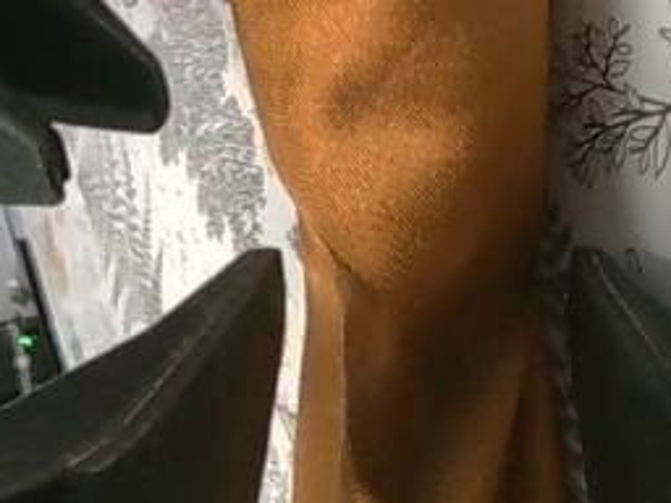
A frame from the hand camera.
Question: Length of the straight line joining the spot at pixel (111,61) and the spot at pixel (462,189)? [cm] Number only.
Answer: 7.8

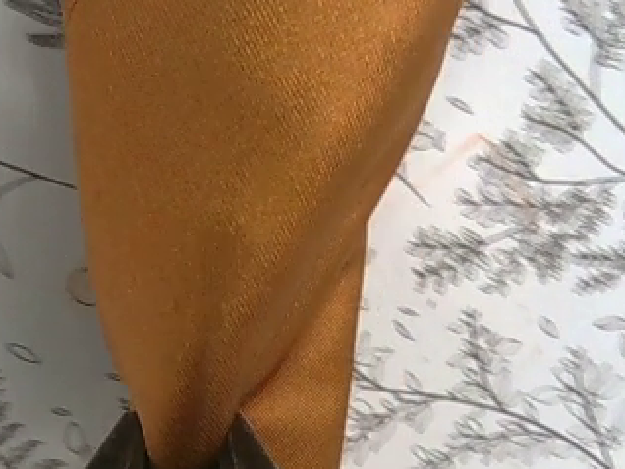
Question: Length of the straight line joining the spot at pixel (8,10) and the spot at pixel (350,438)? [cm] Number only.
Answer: 11.4

